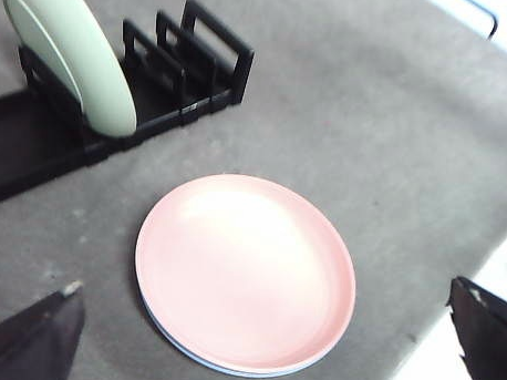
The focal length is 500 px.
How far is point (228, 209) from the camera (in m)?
0.509
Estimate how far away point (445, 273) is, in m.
0.541
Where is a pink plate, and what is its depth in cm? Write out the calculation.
Location: (246, 270)
Opposite edges: (137, 275), (353, 275)
Size in pixels = 353 − 137 = 216 px
Actual size ≈ 19.9 cm
Depth = focal length × actual size / size in pixels = 500 × 19.9 / 216 = 46.1 cm
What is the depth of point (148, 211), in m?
0.499
